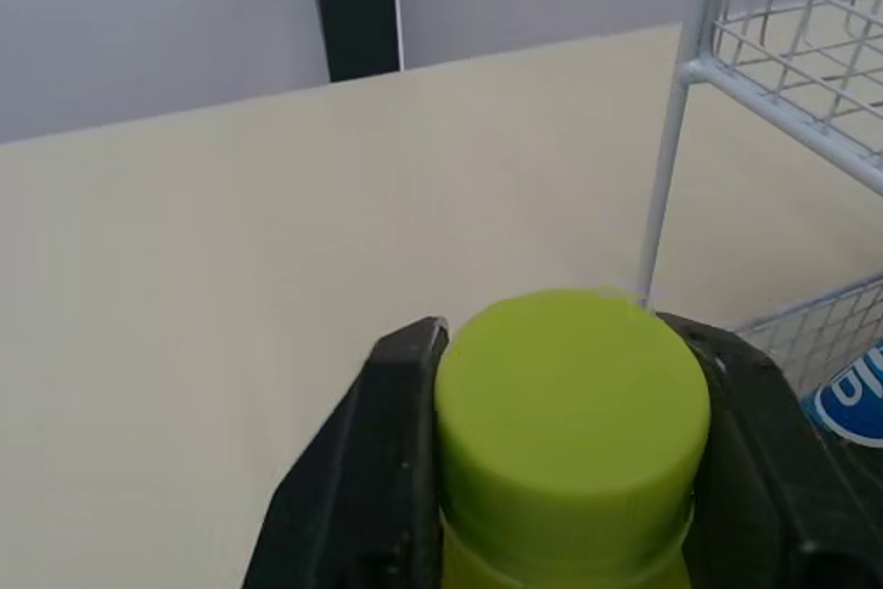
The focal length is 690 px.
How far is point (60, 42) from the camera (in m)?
0.528
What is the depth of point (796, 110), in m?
0.137
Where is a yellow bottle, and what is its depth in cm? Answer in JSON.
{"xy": [576, 401], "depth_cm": 7.3}
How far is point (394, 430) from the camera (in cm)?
6.9
